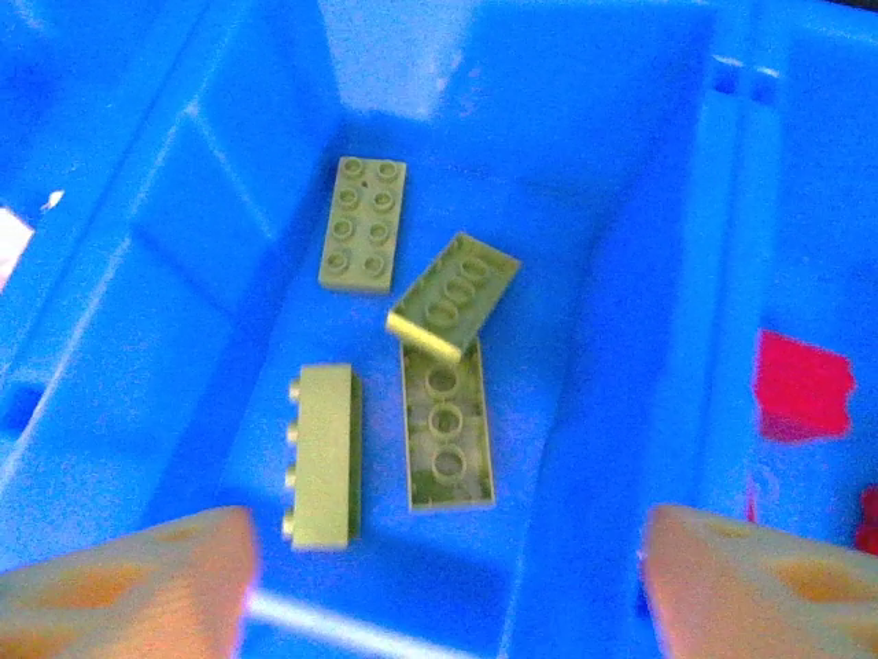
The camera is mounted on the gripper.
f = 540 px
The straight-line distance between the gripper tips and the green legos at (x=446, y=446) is 12 cm.
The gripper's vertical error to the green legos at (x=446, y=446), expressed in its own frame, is 6 cm down.
